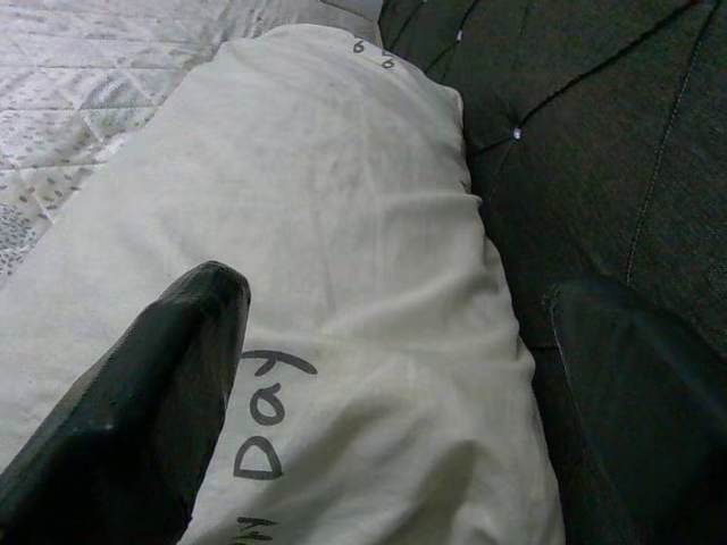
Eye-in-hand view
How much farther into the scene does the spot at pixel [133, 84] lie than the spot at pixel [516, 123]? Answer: 6.5in.
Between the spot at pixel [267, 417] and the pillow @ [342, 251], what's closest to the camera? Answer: The spot at pixel [267, 417].
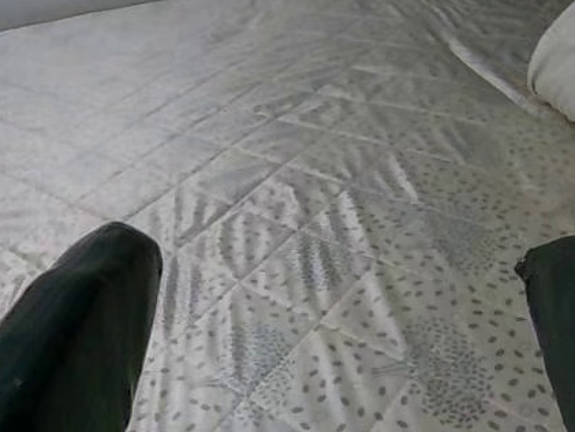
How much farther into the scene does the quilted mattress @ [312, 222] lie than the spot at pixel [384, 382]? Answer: 7.0in.
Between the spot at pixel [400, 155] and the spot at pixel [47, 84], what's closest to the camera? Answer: The spot at pixel [400, 155].
